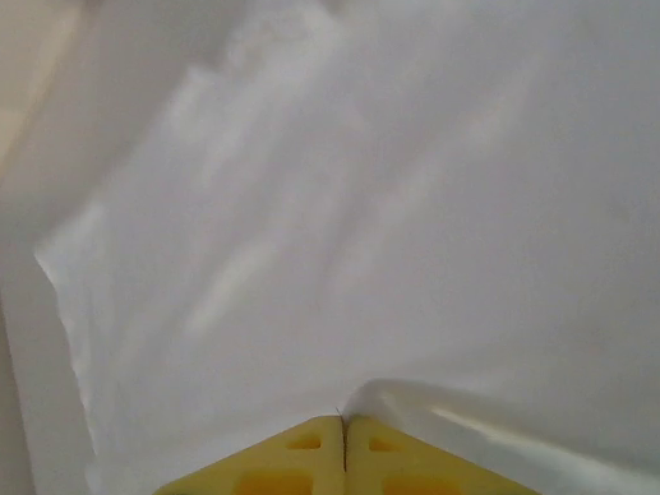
How far is point column 451, row 426 located from the t-shirt located at column 446, row 213?
10 centimeters

How far does the camera sit from point column 484, row 463?
22 centimeters

How far does the t-shirt located at column 446, row 213 lie from the point of view of this shot?
23 centimeters

Estimate the distance that separates point column 446, row 310 and point column 484, row 463.
7 centimeters

How far back from the lens is point column 503, row 61?
21 centimeters

Point column 446, row 310 — depth?
24 centimeters

